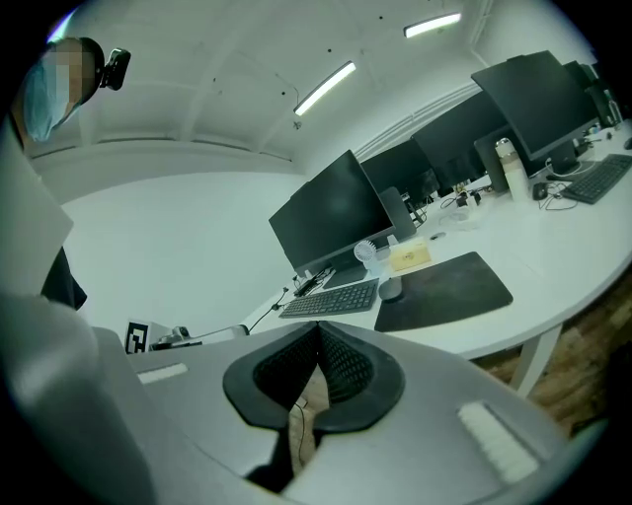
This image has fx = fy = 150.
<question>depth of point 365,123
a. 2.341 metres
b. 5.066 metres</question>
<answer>a</answer>
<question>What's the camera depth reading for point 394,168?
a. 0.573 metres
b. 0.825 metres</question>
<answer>b</answer>
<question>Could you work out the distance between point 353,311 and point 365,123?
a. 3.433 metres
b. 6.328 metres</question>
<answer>a</answer>
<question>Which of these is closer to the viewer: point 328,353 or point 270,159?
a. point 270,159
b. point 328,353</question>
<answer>b</answer>
